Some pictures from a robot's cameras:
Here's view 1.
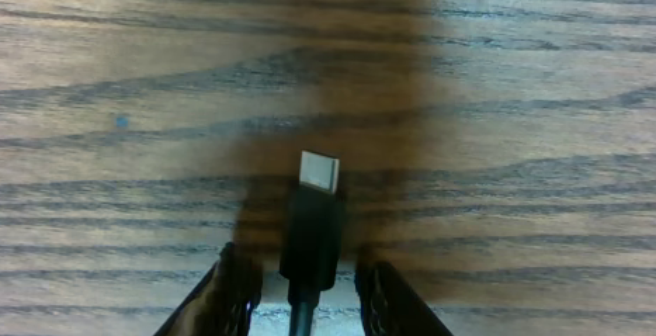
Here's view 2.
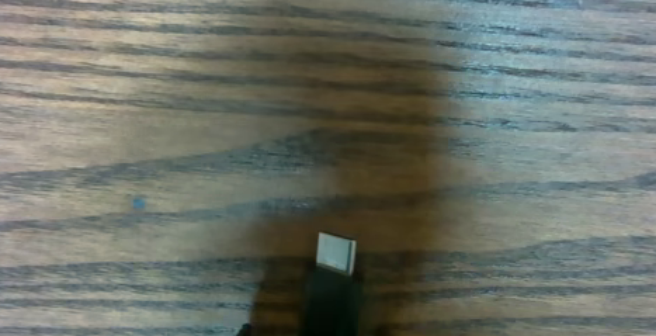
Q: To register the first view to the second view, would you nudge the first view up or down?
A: Down.
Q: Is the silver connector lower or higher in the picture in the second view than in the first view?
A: Lower.
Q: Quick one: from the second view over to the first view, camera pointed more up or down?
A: Down.
